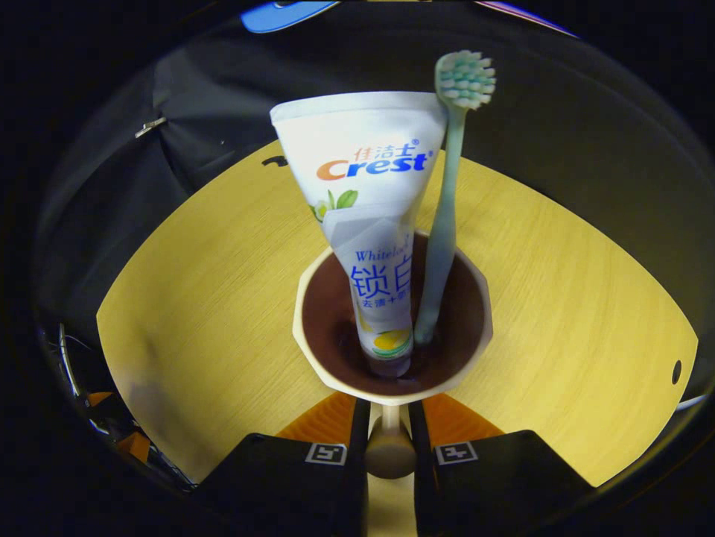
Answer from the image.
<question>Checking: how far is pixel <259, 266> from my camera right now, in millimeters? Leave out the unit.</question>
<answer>311</answer>
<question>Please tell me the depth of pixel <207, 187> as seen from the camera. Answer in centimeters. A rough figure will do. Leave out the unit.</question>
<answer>47</answer>
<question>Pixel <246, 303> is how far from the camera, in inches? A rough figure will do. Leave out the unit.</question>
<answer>11</answer>
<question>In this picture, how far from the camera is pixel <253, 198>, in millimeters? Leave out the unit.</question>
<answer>395</answer>
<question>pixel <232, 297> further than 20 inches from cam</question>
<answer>No.</answer>
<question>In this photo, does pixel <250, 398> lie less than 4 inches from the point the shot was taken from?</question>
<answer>No.</answer>
